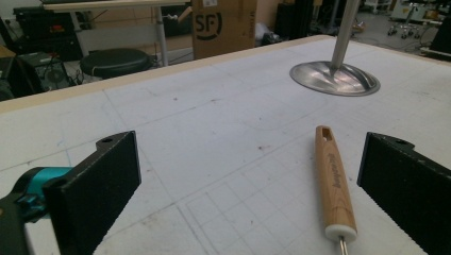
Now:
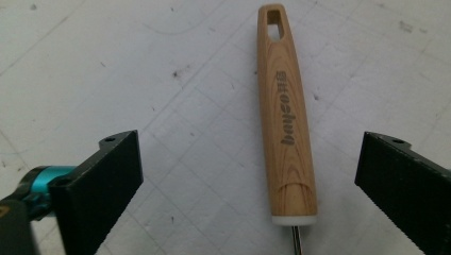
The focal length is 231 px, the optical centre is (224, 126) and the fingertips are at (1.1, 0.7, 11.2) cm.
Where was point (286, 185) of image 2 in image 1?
[336, 207]
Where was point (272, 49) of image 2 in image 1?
[326, 143]
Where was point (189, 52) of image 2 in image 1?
[270, 140]
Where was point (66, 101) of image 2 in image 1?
[187, 144]
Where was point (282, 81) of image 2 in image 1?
[332, 158]
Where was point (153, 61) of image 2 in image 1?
[246, 138]
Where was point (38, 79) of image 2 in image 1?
[171, 130]
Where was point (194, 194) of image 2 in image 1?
[268, 211]
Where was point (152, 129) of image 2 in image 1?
[242, 170]
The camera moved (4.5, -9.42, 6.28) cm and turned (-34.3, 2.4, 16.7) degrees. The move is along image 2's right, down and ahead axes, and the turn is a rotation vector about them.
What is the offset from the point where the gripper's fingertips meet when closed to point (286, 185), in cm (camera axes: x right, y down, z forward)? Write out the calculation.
In image 1: (336, 207)
Lens distortion: small
Corrected for the turn = (336, 207) rotated by (34.3, -2.4, -16.7) degrees = (324, 31)
Parallax in y = 31 − 185 = -154 px
Pixels from centre = 31 − 126 = -95 px
Depth = (focal length × move down − pixels from centre × move ahead) ÷ parallax = (231 × (-9.42) − (-95) × 6.28) ÷ (-154) = (-2176.02 − (-596.6)) ÷ (-154) = -1579.42 ÷ (-154) = 10.3 cm
Right of the camera = (x − centre x) × depth ÷ focal length = (286 − 224) × 10.3 ÷ 231 = 2.8 cm
Down from the camera = (y − centre y) × depth ÷ focal length = (185 − 126) × 10.3 ÷ 231 = 2.6 cm
Offset = (right, down, depth) − fingertips = (2.8, 2.6, 10.3) − (1.1, 0.7, 11.2) = (1.7, 1.9, -0.9) cm
Between the fingers? maybe
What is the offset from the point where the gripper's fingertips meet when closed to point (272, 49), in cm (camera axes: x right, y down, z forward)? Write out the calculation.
In image 1: (326, 143)
Lens distortion: small
Corrected for the turn = (326, 143) rotated by (34.3, -2.4, -16.7) degrees = (311, -42)
Parallax in y = -42 − 49 = -91 px
Pixels from centre = -42 − 126 = -168 px
Depth = (focal length × move down − pixels from centre × move ahead) ÷ parallax = (231 × (-9.42) − (-168) × 6.28) ÷ (-91) = (-2176.02 − (-1055.04)) ÷ (-91) = -1120.98 ÷ (-91) = 12.3 cm
Right of the camera = (x − centre x) × depth ÷ focal length = (272 − 224) × 12.3 ÷ 231 = 2.6 cm
Down from the camera = (y − centre y) × depth ÷ focal length = (49 − 126) × 12.3 ÷ 231 = -4.1 cm
Offset = (right, down, depth) − fingertips = (2.6, -4.1, 12.3) − (1.1, 0.7, 11.2) = (1.5, -4.8, 1.1) cm
Between the fingers? no
